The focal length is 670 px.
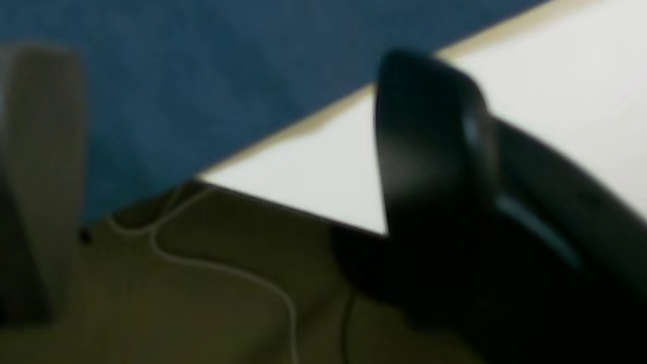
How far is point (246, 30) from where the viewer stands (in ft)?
0.539

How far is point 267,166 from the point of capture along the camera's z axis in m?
0.174

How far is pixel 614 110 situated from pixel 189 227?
0.777m

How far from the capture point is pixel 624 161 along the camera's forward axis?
0.199m

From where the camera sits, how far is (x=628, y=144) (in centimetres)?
19.8

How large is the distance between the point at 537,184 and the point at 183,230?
0.867m

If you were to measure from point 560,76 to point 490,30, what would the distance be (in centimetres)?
2.4

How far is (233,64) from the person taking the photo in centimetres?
16.4

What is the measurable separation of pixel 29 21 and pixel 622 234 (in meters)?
0.135

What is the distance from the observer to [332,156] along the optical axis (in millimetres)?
178

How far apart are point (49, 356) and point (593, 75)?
0.887 meters

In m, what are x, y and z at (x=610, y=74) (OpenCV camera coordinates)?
(0.077, -0.030, 0.193)

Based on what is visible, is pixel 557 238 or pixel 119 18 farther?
pixel 119 18

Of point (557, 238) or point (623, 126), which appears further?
point (623, 126)

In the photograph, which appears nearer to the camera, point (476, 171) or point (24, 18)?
point (476, 171)

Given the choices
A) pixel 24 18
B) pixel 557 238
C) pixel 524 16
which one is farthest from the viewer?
pixel 524 16

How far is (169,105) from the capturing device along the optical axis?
6.39 inches

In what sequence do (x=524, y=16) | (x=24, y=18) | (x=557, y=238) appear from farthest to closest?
(x=524, y=16) > (x=24, y=18) > (x=557, y=238)

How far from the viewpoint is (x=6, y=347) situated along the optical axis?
2.893 ft

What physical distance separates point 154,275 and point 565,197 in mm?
889

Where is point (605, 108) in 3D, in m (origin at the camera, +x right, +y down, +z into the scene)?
(0.076, -0.021, 0.194)

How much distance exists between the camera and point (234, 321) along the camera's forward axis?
960mm

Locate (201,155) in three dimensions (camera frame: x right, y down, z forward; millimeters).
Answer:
(-31, -7, 166)
